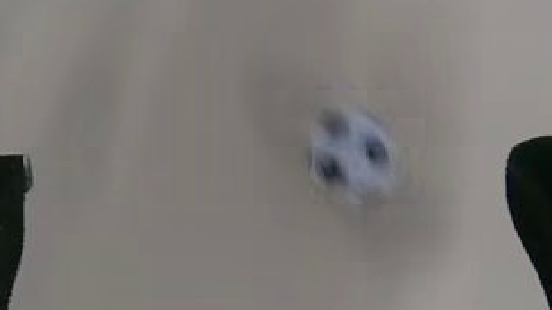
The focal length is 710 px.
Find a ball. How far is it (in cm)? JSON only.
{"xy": [352, 155], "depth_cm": 18.9}
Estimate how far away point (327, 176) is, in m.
0.186
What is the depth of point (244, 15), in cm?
21.3
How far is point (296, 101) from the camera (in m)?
0.197
